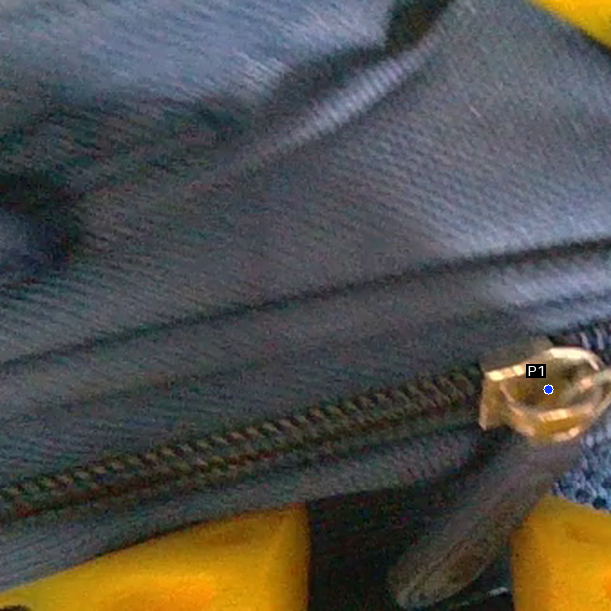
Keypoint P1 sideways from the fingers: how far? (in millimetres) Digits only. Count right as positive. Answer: 16
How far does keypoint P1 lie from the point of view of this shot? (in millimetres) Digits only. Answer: 77
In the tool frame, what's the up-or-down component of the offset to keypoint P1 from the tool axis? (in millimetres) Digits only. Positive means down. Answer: -27
